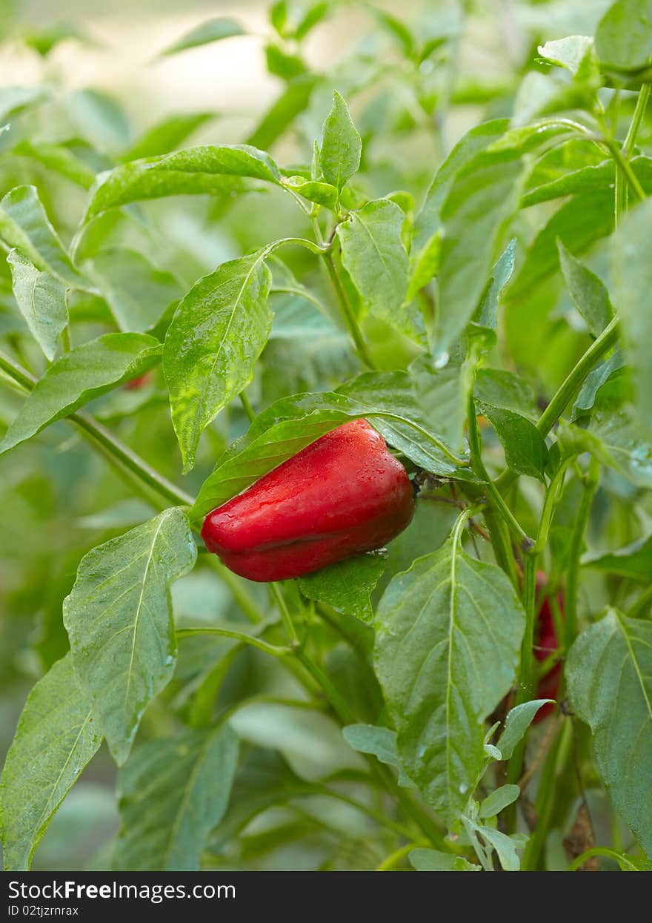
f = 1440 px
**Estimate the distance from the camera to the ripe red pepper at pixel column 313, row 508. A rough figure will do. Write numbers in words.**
six hundred forty-eight millimetres

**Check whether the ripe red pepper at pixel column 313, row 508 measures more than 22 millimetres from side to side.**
yep

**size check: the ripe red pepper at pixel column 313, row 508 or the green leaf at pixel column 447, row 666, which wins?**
the green leaf

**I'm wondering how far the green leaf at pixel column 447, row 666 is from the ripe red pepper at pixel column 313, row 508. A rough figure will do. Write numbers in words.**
ninety-eight millimetres

